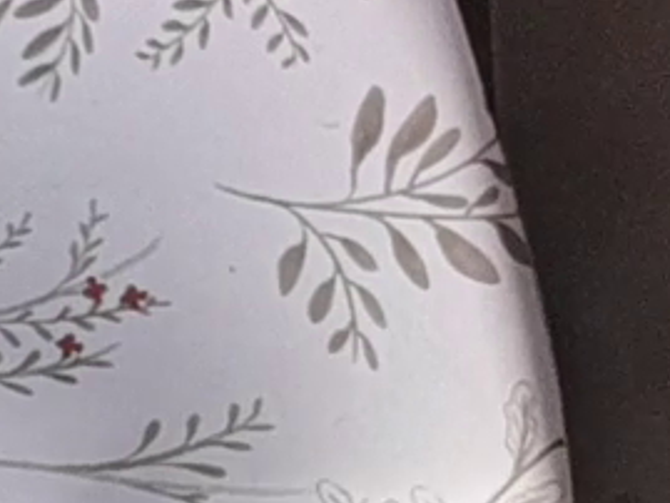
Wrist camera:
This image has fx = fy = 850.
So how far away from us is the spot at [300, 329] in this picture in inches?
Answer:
5.6
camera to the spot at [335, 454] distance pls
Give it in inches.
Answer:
5.6
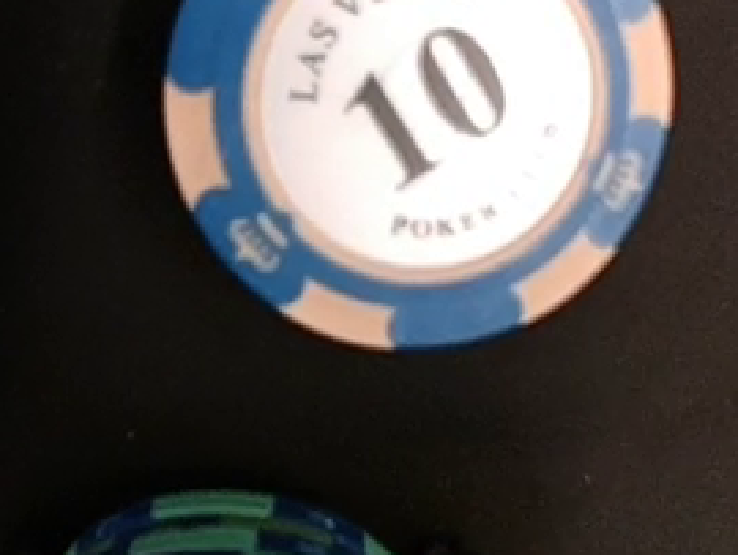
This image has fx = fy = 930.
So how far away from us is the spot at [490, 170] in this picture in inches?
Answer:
2.8
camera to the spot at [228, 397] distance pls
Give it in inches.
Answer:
3.6
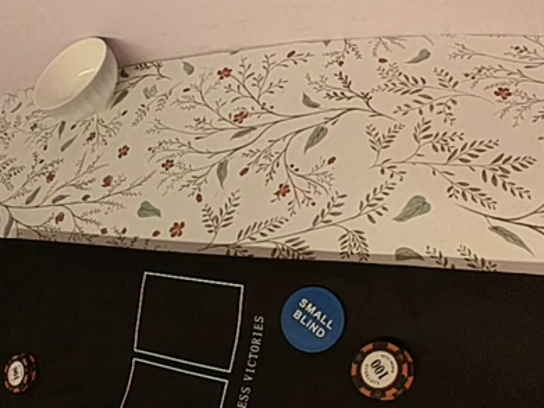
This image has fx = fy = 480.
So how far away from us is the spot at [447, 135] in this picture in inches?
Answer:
15.3
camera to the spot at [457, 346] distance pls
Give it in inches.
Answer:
11.9
